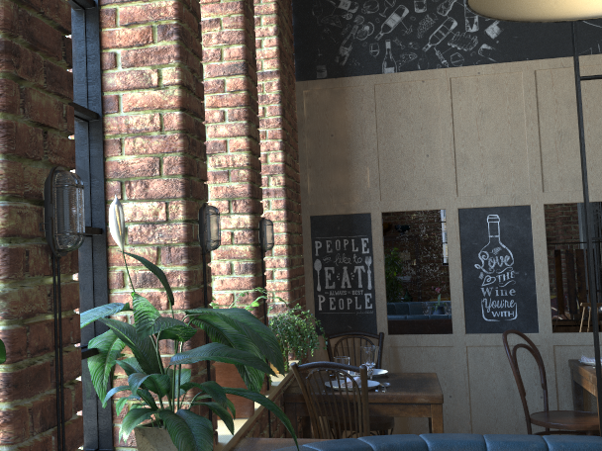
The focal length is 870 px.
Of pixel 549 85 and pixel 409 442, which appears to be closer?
pixel 409 442

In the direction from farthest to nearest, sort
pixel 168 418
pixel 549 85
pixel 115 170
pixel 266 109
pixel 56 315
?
pixel 549 85, pixel 266 109, pixel 115 170, pixel 168 418, pixel 56 315

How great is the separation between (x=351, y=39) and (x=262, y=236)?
2337mm

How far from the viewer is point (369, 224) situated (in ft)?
18.6

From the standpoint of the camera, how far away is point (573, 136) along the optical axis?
5.57m

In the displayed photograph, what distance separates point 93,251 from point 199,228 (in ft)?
1.08

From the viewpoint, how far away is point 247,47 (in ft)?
12.5

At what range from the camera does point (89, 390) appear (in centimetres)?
245

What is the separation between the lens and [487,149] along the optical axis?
5616 mm

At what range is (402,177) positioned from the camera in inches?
223

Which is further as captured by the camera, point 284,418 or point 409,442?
point 409,442

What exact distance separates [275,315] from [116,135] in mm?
2536

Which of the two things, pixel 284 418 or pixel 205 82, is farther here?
pixel 205 82

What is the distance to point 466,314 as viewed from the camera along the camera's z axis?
5.60 meters

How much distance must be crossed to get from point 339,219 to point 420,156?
63 centimetres

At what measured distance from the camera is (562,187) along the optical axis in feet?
18.3

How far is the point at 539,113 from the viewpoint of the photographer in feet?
18.3

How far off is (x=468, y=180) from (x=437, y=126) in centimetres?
39

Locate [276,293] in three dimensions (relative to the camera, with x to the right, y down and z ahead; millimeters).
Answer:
(-136, 377, 4918)

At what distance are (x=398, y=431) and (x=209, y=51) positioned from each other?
2.93 metres

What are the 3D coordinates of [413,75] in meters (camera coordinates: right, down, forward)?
(0.69, -0.95, 5.67)

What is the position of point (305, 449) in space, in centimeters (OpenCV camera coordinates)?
(1, 67, 268)

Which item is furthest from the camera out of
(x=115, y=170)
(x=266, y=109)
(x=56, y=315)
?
(x=266, y=109)
